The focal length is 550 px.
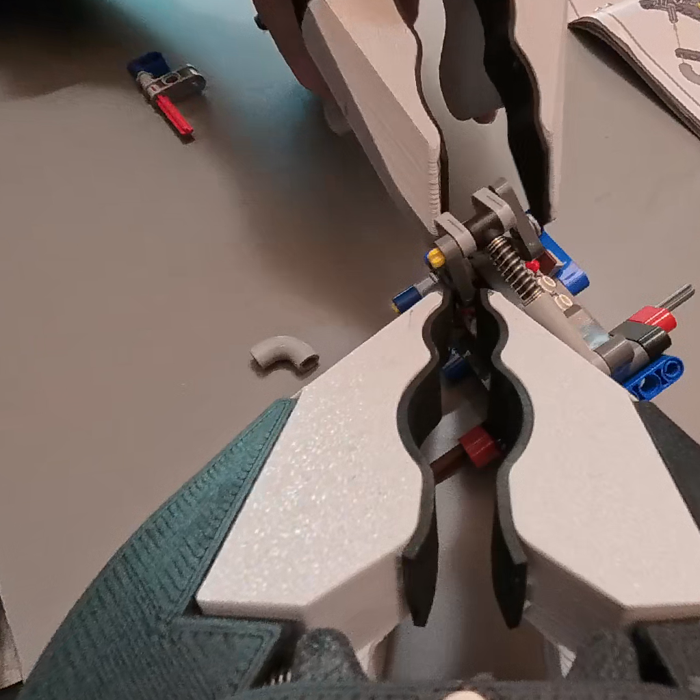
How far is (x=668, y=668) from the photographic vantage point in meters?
0.052

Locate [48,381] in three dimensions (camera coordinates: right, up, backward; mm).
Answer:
(-89, -10, -197)

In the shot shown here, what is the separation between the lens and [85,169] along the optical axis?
0.239 metres

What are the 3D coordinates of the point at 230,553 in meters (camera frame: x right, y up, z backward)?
(-0.013, -0.025, -0.074)

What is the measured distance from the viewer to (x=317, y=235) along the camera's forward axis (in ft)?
0.690

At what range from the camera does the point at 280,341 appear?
18.4cm

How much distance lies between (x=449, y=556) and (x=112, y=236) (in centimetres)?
16.3

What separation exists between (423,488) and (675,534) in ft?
0.112

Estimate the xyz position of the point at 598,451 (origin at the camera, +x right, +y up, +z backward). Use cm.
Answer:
(3.8, -1.6, -7.8)

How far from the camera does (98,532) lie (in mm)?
172

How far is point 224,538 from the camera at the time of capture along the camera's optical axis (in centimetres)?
7.6

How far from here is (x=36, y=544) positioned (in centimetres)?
17.4

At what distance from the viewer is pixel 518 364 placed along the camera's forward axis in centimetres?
9.9

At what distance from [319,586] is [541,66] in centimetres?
14.4

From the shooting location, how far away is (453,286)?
0.456 ft
